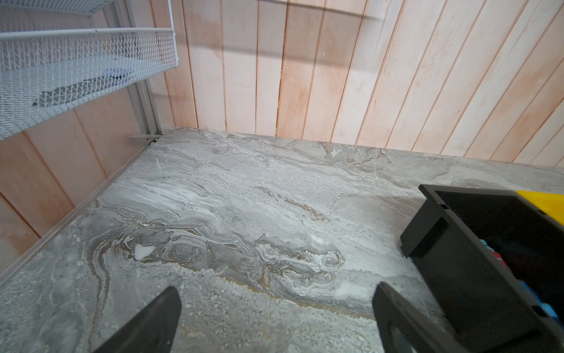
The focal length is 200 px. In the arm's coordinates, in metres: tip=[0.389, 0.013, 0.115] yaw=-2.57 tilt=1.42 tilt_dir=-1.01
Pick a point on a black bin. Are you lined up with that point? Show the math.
Black bin: pixel (498, 319)
Where the gripper would land if it went straight down: below the picture
Error right in the picture ≈ 0.170 m
Error up in the picture ≈ 0.014 m
Picture right, in the arm's axes = (cos(yaw), sin(yaw)) = (cos(-2.57), sin(-2.57)) = (-0.841, -0.541)
Picture up, in the arm's axes = (-sin(yaw), cos(yaw)) = (0.541, -0.841)
Move = error right · picture right + error up · picture up = 0.170 · (-0.841, -0.541) + 0.014 · (0.541, -0.841) = (-0.135, -0.104) m
New position = tip + move = (0.389, 0.013) + (-0.135, -0.104) = (0.254, -0.091) m
Distance to move = √((-0.135)² + (-0.104)²) = 0.170 m
Lined up (within 0.02 m)? 0.170 ≥ 0.02, so no
